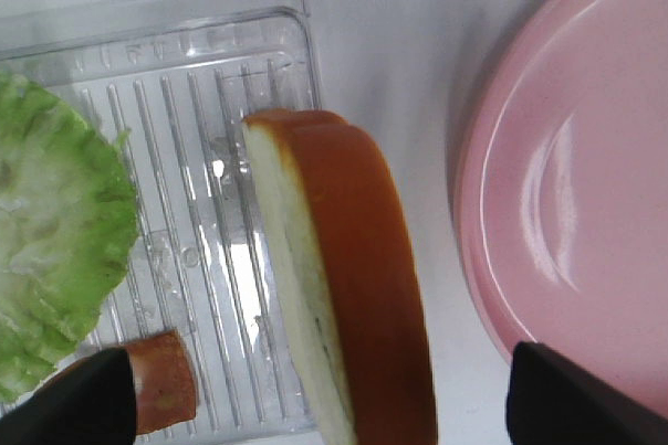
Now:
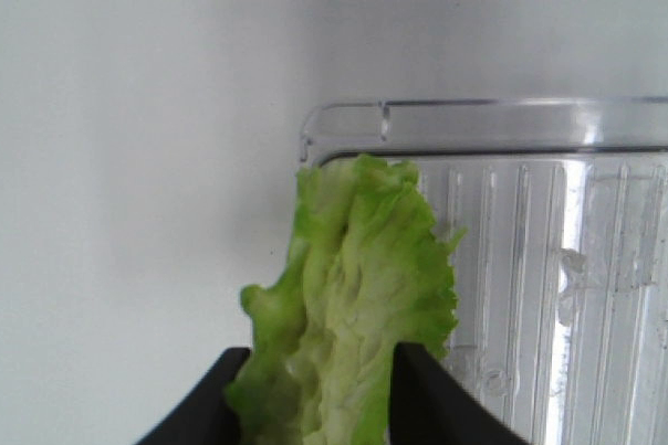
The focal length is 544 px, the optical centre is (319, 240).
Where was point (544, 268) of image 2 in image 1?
[203, 156]
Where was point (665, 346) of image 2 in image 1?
hidden
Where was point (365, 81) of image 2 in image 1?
[18, 21]
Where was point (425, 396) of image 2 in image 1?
on the gripper
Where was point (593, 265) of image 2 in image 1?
[241, 148]
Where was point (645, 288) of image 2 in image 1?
hidden
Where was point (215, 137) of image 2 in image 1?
out of view
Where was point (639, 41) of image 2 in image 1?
out of view
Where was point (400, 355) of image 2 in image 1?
on the gripper
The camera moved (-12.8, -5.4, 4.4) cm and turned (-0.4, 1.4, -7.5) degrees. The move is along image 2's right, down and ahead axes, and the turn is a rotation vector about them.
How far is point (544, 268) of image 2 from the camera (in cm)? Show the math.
In image 1: (203, 156)
Lens distortion: small
Corrected for the turn = (203, 156) rotated by (0.4, -1.4, 7.5) degrees = (201, 136)
Disparity in x = 201 - 544 = -343 px
Pixels from centre = 201 - 319 = -118 px
Depth = (focal length · move right - pixels from centre · move ahead) / disparity = (544 · (-12.8) - (-118) · 4.4) / (-343) = (-6963.2 - (-519.2)) / (-343) = -6444 / (-343) = 18.8 cm
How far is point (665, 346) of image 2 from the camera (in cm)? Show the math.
In image 1: hidden, so can't triangulate
Estimated depth ≈ 19.5 cm
